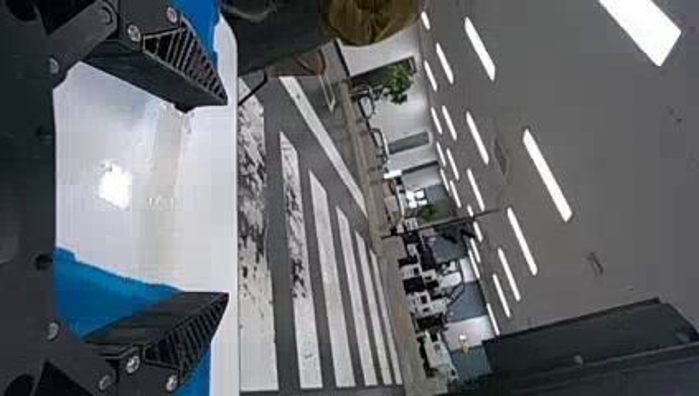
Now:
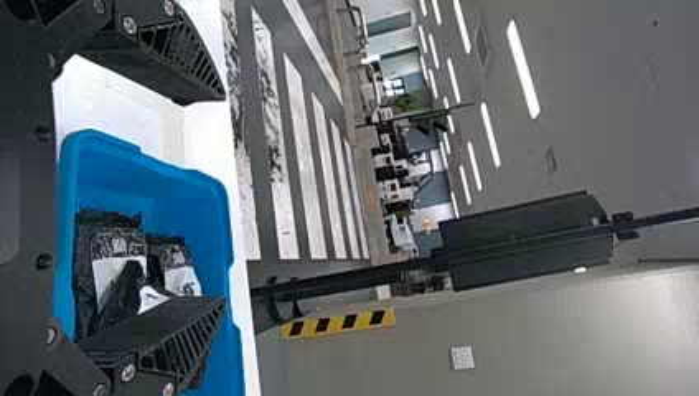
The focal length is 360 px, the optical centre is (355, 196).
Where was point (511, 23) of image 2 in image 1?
[527, 133]
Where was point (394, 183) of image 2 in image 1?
[425, 296]
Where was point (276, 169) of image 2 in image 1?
[298, 283]
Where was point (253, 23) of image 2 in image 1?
[280, 144]
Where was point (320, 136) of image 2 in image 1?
[345, 247]
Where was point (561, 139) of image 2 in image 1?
[601, 241]
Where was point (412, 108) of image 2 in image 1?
[437, 217]
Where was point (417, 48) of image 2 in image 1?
[437, 162]
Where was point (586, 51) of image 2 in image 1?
[609, 152]
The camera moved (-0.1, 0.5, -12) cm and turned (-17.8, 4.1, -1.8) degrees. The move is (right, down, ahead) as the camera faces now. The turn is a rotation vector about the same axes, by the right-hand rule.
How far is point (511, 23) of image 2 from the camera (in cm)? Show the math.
In image 1: (527, 133)
Lens distortion: small
Corrected for the turn = (527, 133) rotated by (17.8, -4.1, 1.8) degrees = (516, 17)
Parallax in y = 17 − 23 = -6 px, too small to triangulate
Estimated depth ≈ 449.1 cm
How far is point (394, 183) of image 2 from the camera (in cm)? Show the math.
In image 1: (425, 296)
Lens distortion: small
Corrected for the turn = (425, 296) rotated by (17.8, -4.1, 1.8) degrees = (395, 183)
Parallax in x = 395 − 394 = 1 px, too small to triangulate
Estimated depth ≈ 824.1 cm
